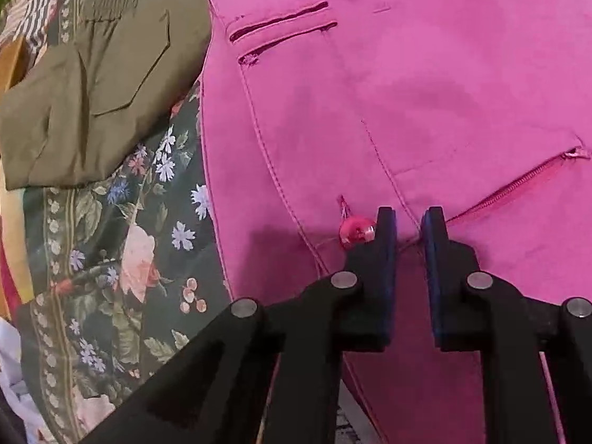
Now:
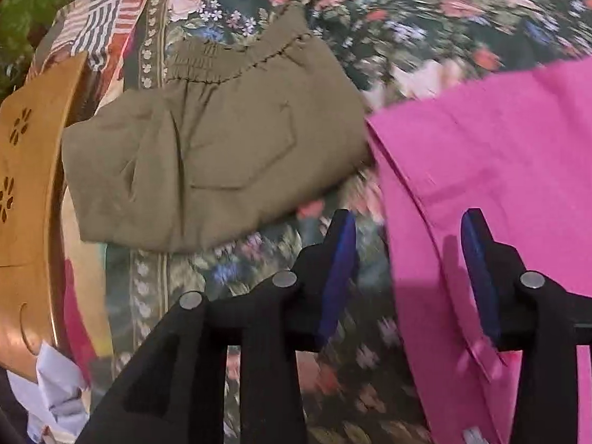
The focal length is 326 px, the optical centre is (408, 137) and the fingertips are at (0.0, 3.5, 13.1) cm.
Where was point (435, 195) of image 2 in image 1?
[248, 30]
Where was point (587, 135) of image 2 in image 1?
out of view
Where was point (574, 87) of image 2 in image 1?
out of view
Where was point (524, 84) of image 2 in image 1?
out of view
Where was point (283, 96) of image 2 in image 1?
[165, 8]
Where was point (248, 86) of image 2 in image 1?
[140, 11]
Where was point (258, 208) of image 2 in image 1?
[136, 117]
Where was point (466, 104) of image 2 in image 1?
out of view
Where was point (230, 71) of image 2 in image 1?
[129, 4]
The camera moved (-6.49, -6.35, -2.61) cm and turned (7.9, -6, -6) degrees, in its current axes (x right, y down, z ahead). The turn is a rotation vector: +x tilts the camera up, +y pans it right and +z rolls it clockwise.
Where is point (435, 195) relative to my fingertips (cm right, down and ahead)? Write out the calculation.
Same point in image 1: (248, 30)
Lens distortion: too large to triangulate
Depth by eye ≈ 16.2 cm
Right of the camera = (x - centre x) * depth / focal length = (435 - 408) * 16.2 / 326 = 1.3 cm
Down from the camera = (y - centre y) * depth / focal length = (195 - 137) * 16.2 / 326 = 2.9 cm
From the fingertips = (right, down, depth) - fingertips = (1.3, 2.9, 16.2) - (0.0, 3.5, 13.1) = (1.3, -0.6, 3.1) cm
Between the fingers? no
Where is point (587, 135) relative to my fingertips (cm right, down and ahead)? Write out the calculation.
Same point in image 1: out of view, so can't triangulate
Depth by eye ≈ 21.8 cm
Right of the camera ≈ 13.5 cm
Down from the camera ≈ -0.1 cm
From the fingertips = (right, down, depth) - fingertips = (13.5, -0.1, 21.8) - (0.0, 3.5, 13.1) = (13.5, -3.6, 8.7) cm
Between the fingers? no
